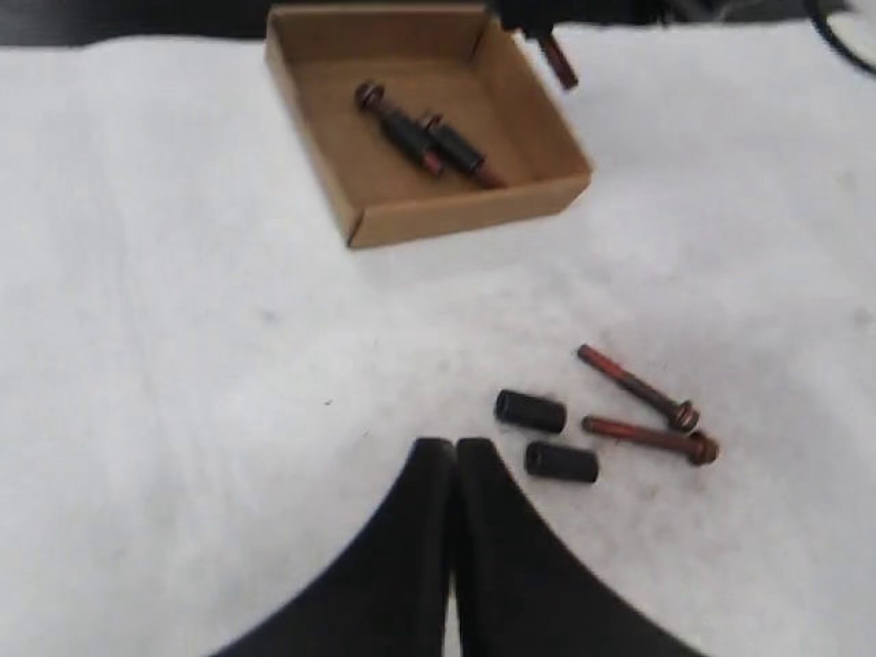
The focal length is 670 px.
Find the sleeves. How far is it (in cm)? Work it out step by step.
Pixel: (530, 409)
Edge pixels: (496, 404), (566, 420)
Apparent span = √((566 − 496)² + (420 − 404)²) = 72 px
Real span ≈ 3.8 cm
Distance from the camera = focal length × real span ÷ apparent span = 670 × 3.8 ÷ 72 = 35.4 cm
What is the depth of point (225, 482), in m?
0.29
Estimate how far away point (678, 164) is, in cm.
51.6
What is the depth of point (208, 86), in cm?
39.2
